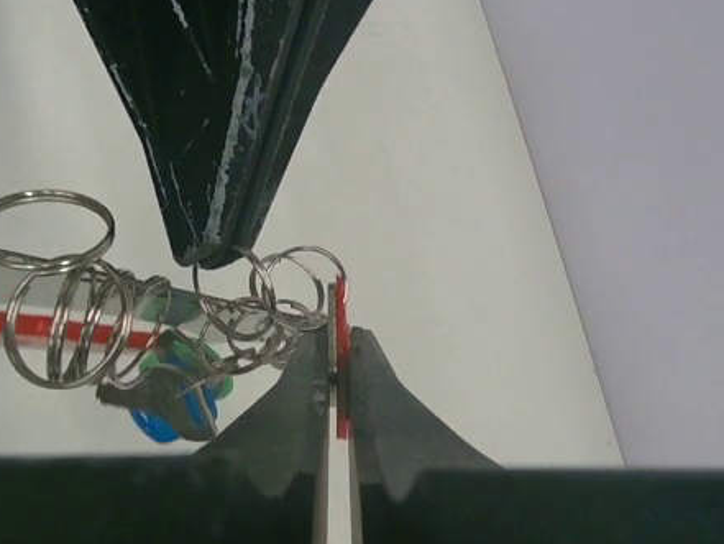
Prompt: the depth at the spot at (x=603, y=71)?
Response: 71.4 cm

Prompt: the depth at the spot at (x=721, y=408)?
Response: 67.3 cm

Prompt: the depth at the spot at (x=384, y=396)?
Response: 10.1 cm

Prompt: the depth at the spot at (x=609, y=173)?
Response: 72.5 cm

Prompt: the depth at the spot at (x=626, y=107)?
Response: 70.2 cm

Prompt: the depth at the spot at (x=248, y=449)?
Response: 8.0 cm

